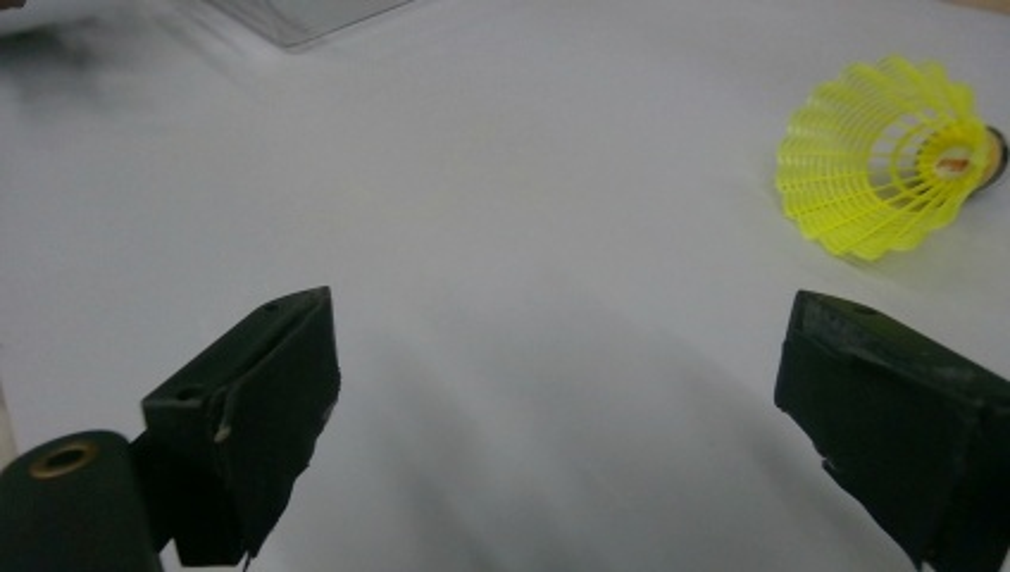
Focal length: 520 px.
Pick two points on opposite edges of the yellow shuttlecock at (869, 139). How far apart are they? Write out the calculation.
True span ≈ 6.2 cm
Edges: (829, 82), (932, 230)
Apparent span = √((932 - 829)² + (230 - 82)²) = 180 px
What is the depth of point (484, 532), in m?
0.132
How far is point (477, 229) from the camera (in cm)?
20.5
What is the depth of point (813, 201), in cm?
19.4
